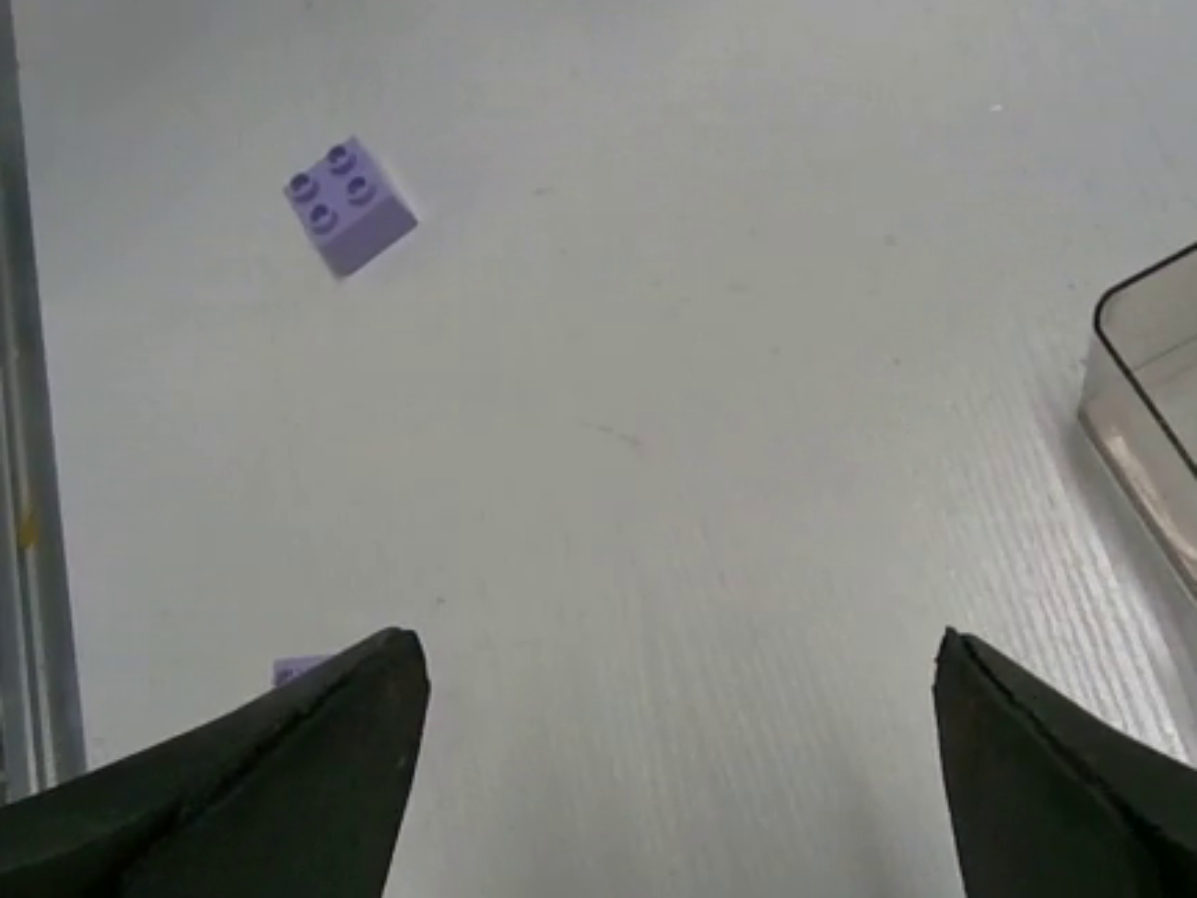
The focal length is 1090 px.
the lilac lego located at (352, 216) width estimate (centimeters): 3
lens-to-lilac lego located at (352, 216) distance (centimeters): 37
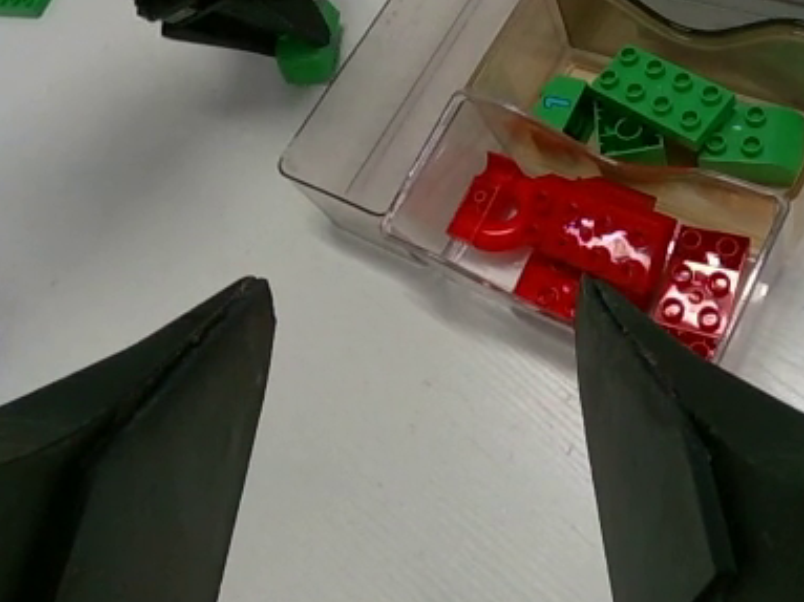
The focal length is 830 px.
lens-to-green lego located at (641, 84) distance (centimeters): 39
